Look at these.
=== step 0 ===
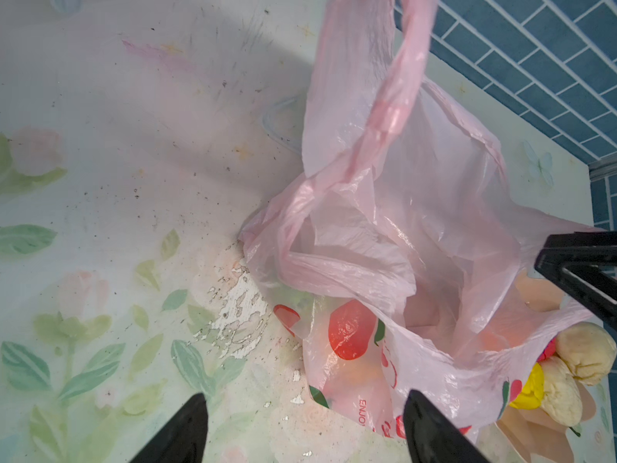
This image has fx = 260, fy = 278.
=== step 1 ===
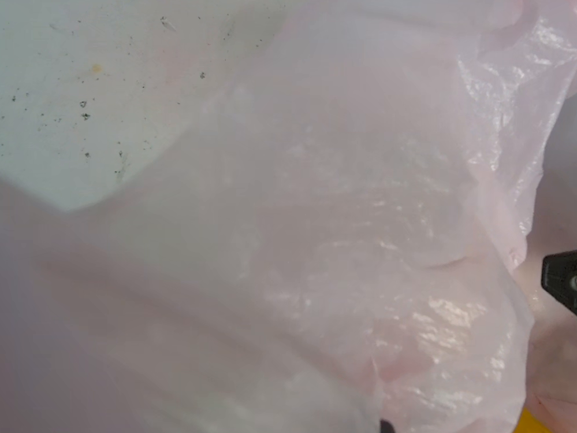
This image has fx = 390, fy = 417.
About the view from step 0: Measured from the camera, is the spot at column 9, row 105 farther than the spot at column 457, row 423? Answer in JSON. {"result": true}
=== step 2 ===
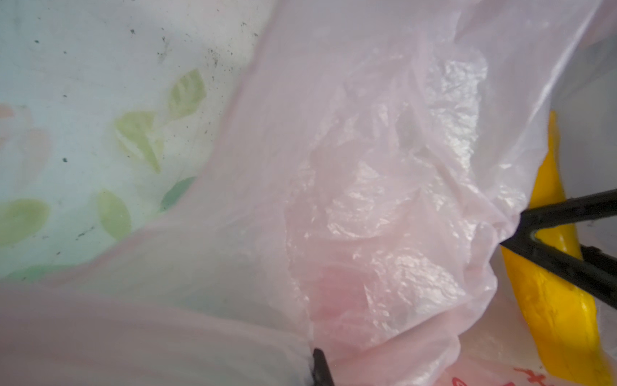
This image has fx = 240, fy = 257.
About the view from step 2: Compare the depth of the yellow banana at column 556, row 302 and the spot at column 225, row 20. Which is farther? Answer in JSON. {"result": "spot at column 225, row 20"}
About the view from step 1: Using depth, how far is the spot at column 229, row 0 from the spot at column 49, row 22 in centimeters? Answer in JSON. {"result_cm": 9.3}
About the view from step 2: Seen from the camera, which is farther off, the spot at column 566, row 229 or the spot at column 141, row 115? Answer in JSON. {"result": "spot at column 141, row 115"}
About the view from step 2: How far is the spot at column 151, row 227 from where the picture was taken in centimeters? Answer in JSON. {"result_cm": 11.9}
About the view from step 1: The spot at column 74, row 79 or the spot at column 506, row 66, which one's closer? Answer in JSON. {"result": "spot at column 506, row 66"}
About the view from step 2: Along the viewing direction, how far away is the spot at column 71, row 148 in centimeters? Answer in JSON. {"result_cm": 11.5}
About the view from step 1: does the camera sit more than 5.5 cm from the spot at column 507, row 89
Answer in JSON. {"result": true}
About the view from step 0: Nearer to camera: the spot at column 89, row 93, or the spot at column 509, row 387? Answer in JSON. {"result": "spot at column 509, row 387"}
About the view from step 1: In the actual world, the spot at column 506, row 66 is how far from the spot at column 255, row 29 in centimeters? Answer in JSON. {"result_cm": 16.6}
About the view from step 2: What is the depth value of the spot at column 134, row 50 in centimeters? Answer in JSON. {"result_cm": 13.6}
